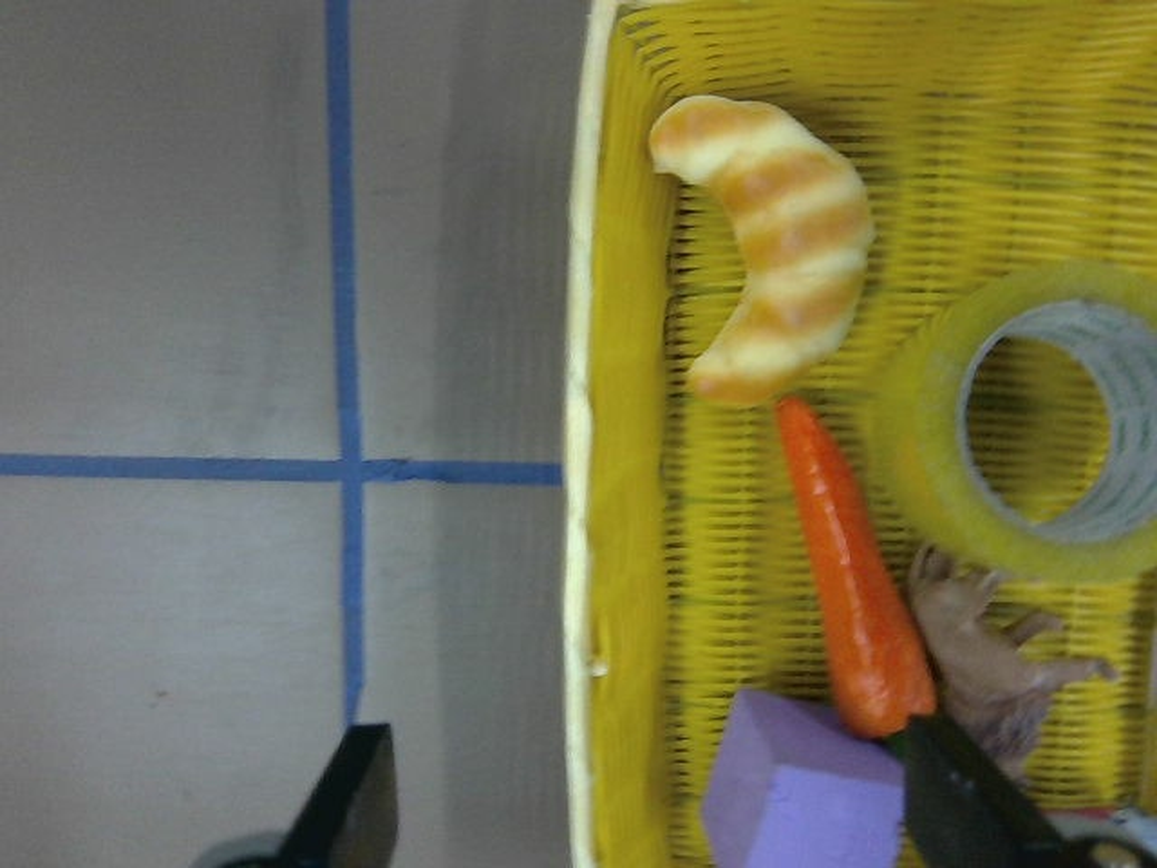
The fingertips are 20.6 cm off the table.
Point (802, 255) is 4.5 cm above the table.
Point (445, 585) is 0.0 cm above the table.
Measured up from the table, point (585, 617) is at 7.1 cm.
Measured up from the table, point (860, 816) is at 7.1 cm.
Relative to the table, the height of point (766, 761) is 6.3 cm.
